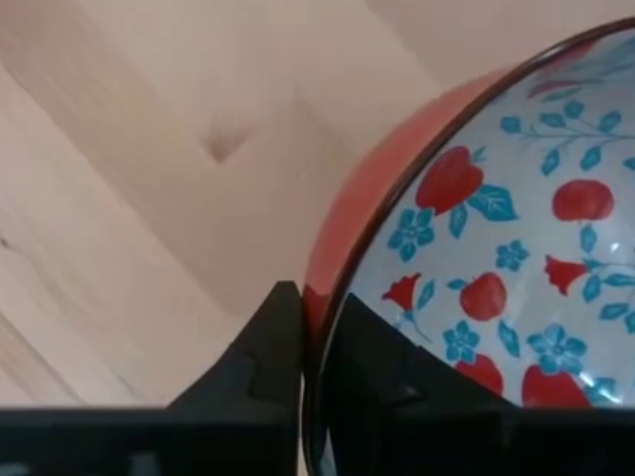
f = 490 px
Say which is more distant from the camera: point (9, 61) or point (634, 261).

Point (9, 61).

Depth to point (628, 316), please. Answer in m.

0.138 m.

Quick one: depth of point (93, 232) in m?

0.235 m.

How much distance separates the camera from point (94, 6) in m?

0.214 m.

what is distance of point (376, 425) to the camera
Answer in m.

0.068 m.

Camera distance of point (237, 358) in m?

0.067 m.

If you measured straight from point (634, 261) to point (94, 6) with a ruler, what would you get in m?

0.229 m.

